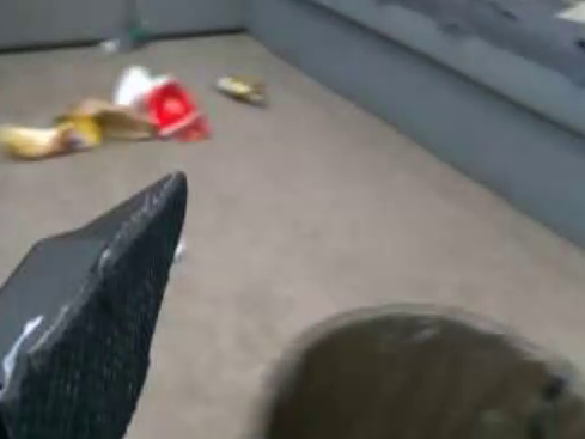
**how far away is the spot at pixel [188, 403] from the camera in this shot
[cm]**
approximately 71.7 cm

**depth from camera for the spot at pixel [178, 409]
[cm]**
approximately 70.9 cm

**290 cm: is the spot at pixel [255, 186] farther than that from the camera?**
no

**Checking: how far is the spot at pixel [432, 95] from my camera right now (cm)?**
approximately 127.8 cm

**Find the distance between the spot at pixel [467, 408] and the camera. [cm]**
approximately 43.0 cm

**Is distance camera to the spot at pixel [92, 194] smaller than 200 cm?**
yes

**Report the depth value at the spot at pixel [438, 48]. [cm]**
approximately 121.8 cm

